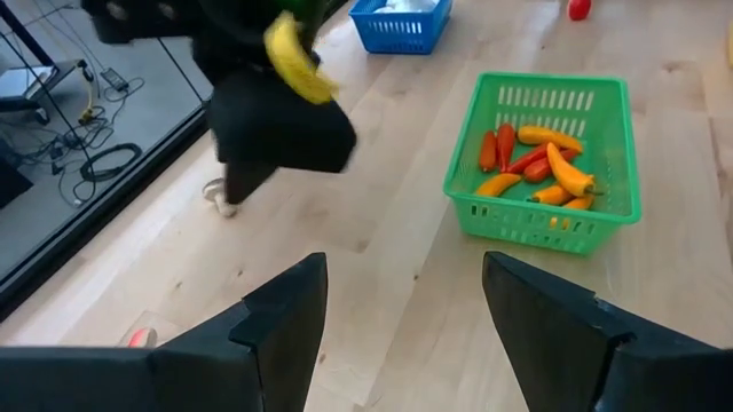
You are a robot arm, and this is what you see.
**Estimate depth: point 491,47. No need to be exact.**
46 centimetres.

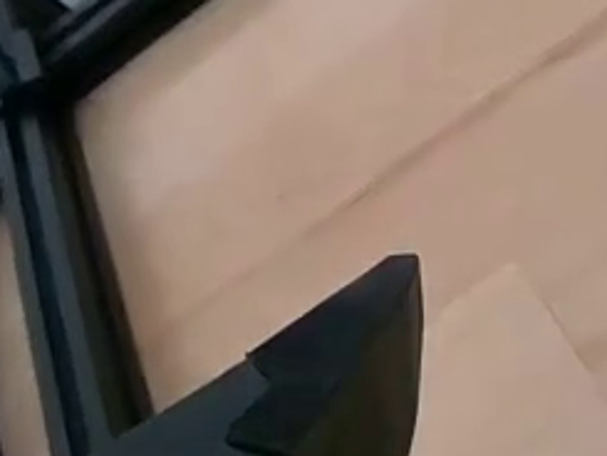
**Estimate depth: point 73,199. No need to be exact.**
30 centimetres.

